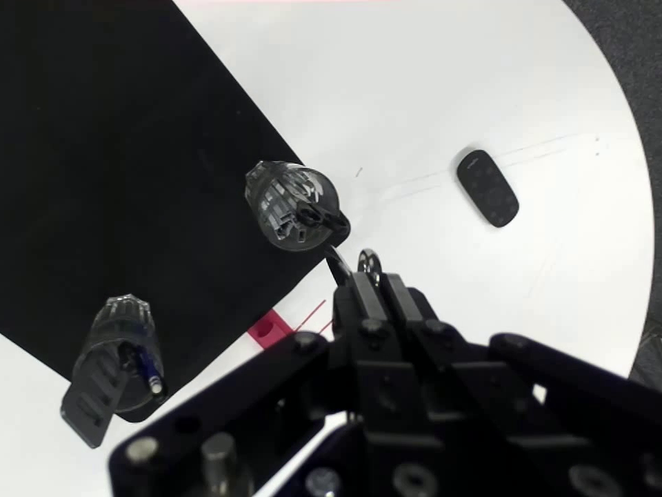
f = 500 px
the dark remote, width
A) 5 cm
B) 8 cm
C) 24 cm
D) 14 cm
A) 5 cm
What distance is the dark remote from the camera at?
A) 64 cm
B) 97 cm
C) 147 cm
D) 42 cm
A) 64 cm
